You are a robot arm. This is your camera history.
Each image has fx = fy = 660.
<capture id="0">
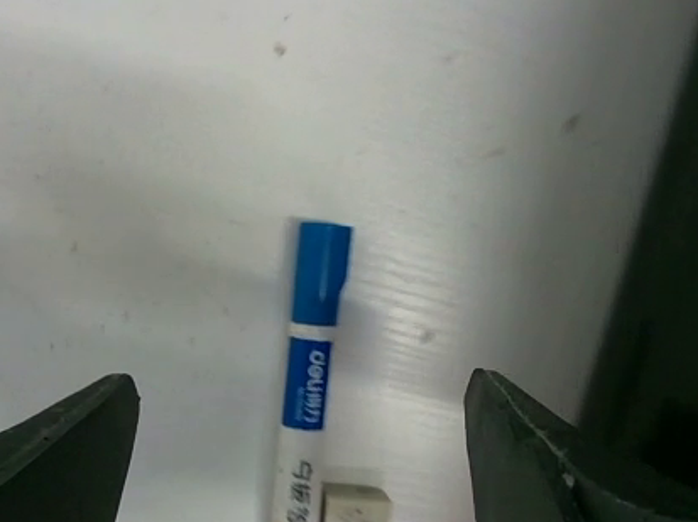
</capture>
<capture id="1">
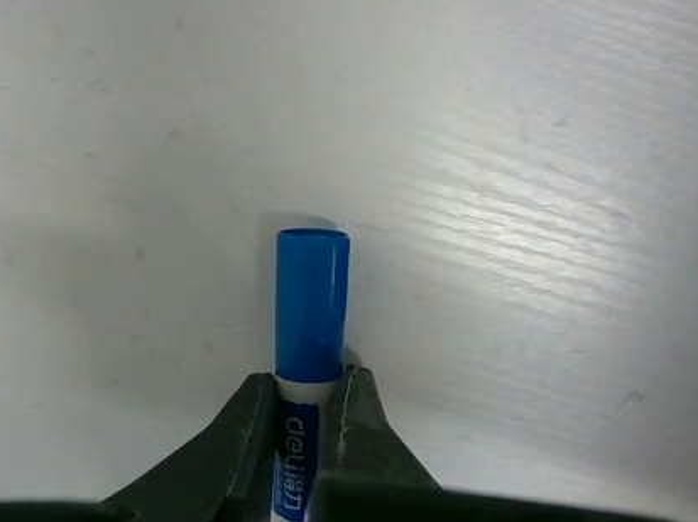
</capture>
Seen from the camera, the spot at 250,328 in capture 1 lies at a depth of 5.8 inches.
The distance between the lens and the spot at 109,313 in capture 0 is 8.0 inches.
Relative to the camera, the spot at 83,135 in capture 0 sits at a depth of 7.9 inches.
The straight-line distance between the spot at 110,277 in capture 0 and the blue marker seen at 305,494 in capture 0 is 3.6 inches.
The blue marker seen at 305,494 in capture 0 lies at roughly 7.8 inches from the camera.
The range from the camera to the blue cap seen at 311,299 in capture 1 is 5.3 inches.
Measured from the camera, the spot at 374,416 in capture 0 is 8.4 inches away.
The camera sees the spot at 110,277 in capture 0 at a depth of 8.0 inches.
